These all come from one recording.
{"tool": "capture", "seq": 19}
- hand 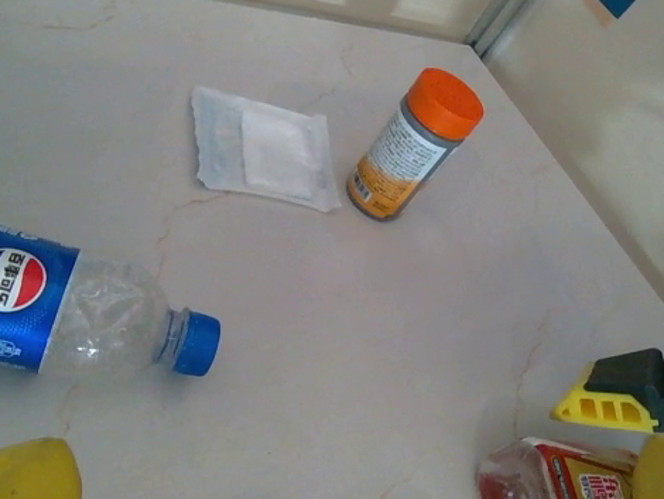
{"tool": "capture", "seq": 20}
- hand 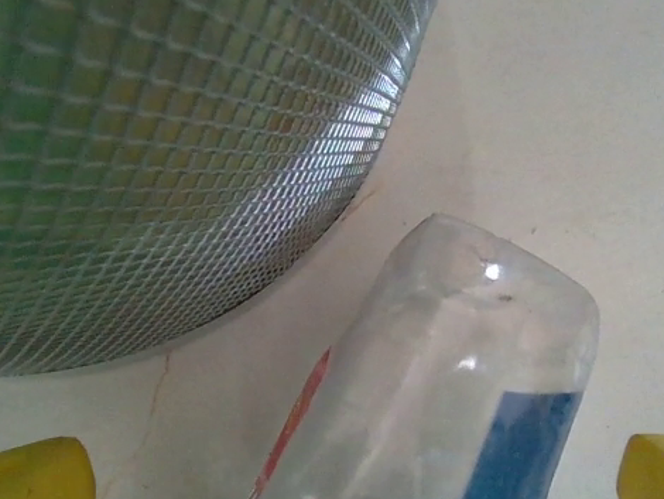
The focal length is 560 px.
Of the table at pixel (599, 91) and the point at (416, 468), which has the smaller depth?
the point at (416, 468)

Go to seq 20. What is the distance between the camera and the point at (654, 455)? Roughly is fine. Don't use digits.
eight centimetres

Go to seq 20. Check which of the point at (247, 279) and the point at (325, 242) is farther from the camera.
the point at (325, 242)

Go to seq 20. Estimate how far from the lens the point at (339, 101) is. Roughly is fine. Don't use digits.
nine centimetres

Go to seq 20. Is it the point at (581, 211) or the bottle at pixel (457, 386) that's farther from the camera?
the point at (581, 211)

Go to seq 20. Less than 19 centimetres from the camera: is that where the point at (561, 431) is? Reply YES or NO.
YES

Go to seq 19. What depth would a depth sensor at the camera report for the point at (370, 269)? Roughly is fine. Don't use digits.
thirty-nine centimetres

